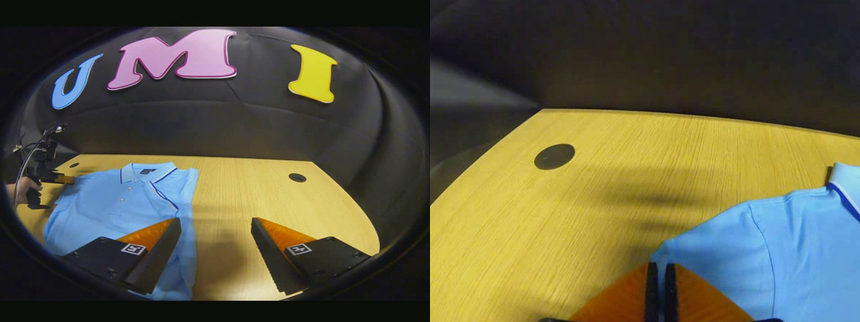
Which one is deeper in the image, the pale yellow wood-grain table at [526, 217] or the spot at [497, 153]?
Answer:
The spot at [497, 153]
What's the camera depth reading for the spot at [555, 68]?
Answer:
0.270 m
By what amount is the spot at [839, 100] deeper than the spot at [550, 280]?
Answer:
0.059 m
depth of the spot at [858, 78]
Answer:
0.159 m
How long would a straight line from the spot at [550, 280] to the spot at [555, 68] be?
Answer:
0.274 m
